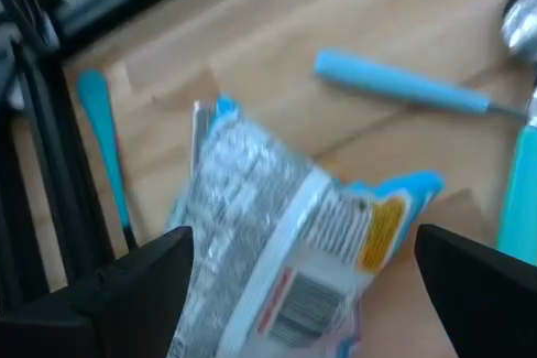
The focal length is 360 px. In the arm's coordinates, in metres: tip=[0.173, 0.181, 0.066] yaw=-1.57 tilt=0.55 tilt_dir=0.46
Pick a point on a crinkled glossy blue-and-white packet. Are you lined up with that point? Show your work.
Crinkled glossy blue-and-white packet: pixel (299, 234)
Going straight down, the gripper lands at: (319, 237)
Offset right in the image ~ -0.007 m
Offset up in the image ~ 0.001 m
Image right, in the arm's axes = (cos(yaw), sin(yaw)) = (cos(-1.57), sin(-1.57)) = (0.001, -1.000)
Image up, in the arm's axes = (-sin(yaw), cos(yaw)) = (1.000, 0.001)
Move = offset right * image right + offset up * image up = -0.007 * (0.001, -1.000) + 0.001 * (1.000, 0.001) = (0.001, 0.007) m
Goal = tip + move = (0.173, 0.181) + (0.001, 0.007) = (0.174, 0.188) m
Distance to move = sqrt(0.001**2 + 0.007**2) = 0.007 m
Lined up (within 0.02 m)? 0.007 < 0.02, so yes
